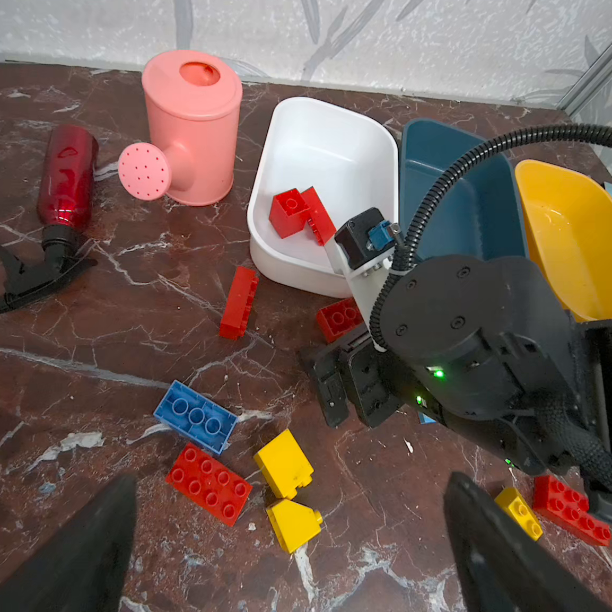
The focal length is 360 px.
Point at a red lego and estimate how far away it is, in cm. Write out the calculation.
Position in the image: (201, 478)
Opposite edges: (176, 461), (243, 507)
Size in the image = √((243 − 176)² + (507 − 461)²) = 81 px
Real size ≈ 6.4 cm
Distance from the camera = focal length × real size ÷ size in the image = 360 × 6.4 ÷ 81 = 28.4 cm
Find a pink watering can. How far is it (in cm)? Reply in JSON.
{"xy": [183, 164], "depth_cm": 35.9}
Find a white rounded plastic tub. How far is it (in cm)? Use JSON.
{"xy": [329, 149], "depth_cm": 51.0}
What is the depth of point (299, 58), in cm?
59.3
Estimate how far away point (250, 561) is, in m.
0.285
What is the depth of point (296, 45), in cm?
57.2
